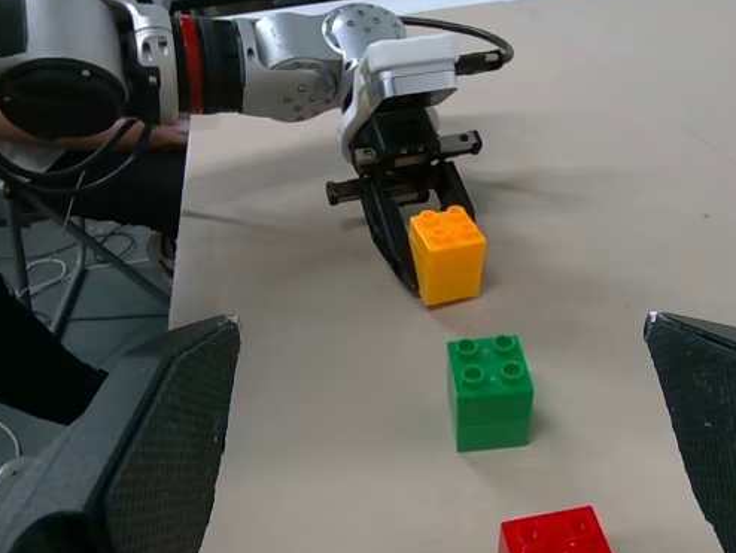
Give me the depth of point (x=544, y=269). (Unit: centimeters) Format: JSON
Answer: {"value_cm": 33.1}
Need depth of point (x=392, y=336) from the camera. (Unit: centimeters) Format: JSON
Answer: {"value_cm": 30.2}
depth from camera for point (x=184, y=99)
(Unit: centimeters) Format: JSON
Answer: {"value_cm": 34.4}
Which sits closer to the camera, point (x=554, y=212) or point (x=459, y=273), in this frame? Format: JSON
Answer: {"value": "point (x=459, y=273)"}
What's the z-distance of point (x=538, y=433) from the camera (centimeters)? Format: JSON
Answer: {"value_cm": 24.8}
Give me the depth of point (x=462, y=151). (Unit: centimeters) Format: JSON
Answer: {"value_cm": 34.6}
